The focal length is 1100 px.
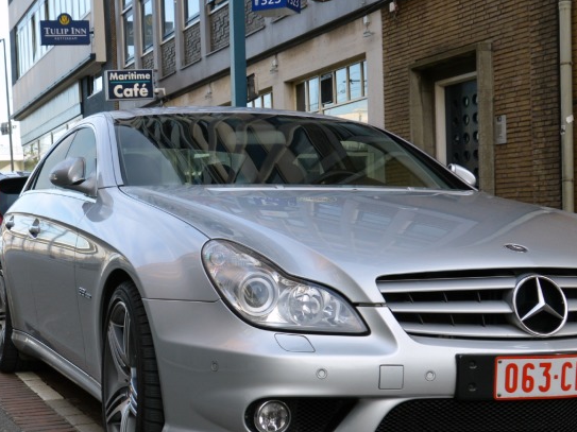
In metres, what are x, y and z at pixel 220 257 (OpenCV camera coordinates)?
(-0.23, 0.14, 3.68)

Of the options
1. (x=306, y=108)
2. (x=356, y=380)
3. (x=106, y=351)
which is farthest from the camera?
(x=306, y=108)

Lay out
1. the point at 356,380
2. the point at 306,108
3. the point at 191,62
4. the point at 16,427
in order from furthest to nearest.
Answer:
the point at 191,62, the point at 306,108, the point at 16,427, the point at 356,380

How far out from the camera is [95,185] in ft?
16.7

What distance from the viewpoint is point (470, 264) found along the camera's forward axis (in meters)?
3.63

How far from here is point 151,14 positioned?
29044 mm

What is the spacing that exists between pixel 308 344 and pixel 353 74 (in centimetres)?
1492

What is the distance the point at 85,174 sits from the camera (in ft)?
17.2

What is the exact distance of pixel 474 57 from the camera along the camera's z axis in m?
14.7

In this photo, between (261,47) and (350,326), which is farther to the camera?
(261,47)

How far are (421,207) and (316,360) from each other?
125 cm

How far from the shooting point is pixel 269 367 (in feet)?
11.2

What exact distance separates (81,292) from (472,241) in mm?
1828

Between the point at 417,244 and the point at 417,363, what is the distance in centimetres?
50

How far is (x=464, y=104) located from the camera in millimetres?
15524

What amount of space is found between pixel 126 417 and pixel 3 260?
9.80ft

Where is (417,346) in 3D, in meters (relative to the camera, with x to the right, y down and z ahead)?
(0.39, 0.40, 3.45)

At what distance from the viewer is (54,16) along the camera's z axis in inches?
1507

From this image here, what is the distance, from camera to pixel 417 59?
1571 cm

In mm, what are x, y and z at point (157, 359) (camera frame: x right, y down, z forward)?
(-455, 501, 3796)

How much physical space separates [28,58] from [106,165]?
4100 centimetres

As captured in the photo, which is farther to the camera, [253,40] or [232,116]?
[253,40]
